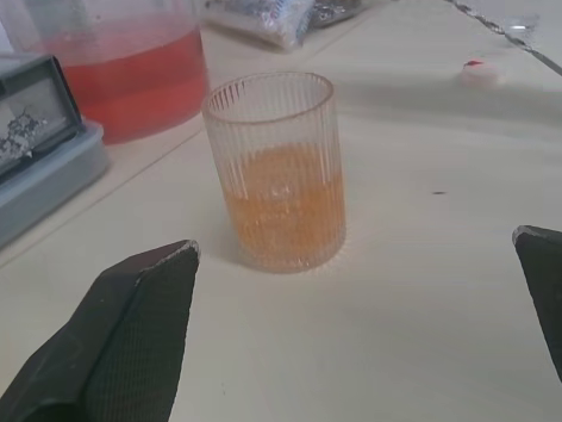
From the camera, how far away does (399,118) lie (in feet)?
1.287

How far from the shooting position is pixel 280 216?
0.806ft

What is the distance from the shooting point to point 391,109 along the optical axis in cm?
40.9

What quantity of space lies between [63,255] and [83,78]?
164 millimetres

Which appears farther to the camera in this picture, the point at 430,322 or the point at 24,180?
the point at 24,180

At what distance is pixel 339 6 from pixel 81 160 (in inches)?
16.74

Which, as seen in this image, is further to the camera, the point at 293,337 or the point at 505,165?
the point at 505,165

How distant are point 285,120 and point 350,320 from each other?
0.330ft

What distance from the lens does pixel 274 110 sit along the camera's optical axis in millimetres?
270

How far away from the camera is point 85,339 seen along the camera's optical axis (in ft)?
0.212

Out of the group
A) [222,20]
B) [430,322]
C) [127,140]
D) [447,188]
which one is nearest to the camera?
[430,322]

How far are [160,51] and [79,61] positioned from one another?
6.5 centimetres

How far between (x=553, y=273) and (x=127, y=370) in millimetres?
74

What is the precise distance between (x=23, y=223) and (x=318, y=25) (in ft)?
1.482

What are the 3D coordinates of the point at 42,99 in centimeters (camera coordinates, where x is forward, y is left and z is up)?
(35.6, 17.7, 8.3)

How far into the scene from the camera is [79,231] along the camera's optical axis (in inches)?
13.06

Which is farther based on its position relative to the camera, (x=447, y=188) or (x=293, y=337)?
(x=447, y=188)

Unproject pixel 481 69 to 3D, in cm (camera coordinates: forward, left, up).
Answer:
(42.9, -19.0, 13.4)

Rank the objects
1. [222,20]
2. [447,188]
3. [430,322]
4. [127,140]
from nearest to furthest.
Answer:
[430,322], [447,188], [127,140], [222,20]

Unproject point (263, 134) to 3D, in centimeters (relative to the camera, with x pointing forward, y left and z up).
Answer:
(22.4, 0.8, 3.6)

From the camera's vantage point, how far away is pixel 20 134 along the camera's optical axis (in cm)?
34.3

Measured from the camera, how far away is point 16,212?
323 mm

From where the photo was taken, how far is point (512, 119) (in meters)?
0.361
